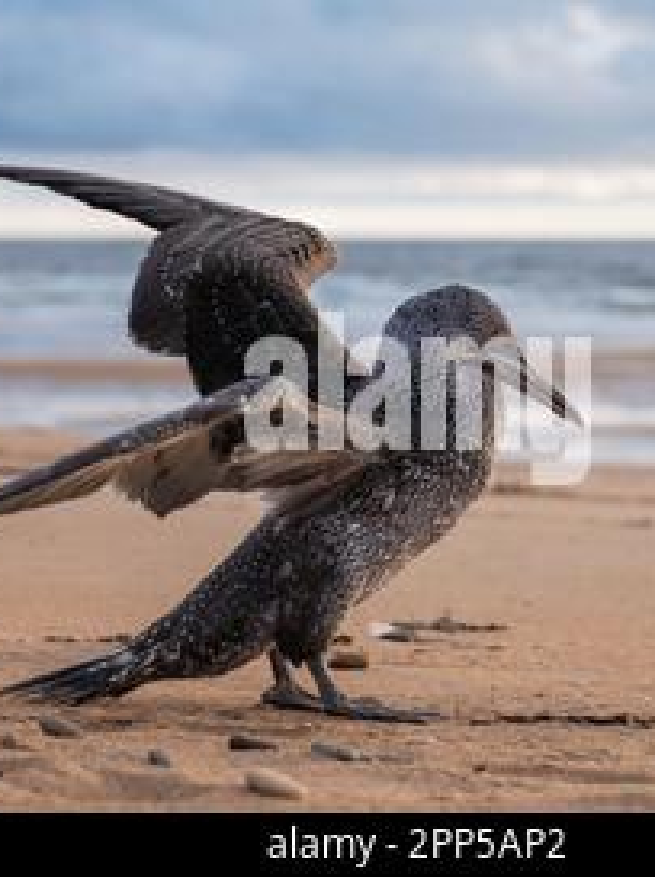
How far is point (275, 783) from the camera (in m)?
4.762
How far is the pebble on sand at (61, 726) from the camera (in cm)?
542.2
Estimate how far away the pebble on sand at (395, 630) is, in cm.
776.2
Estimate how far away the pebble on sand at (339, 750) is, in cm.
534.0
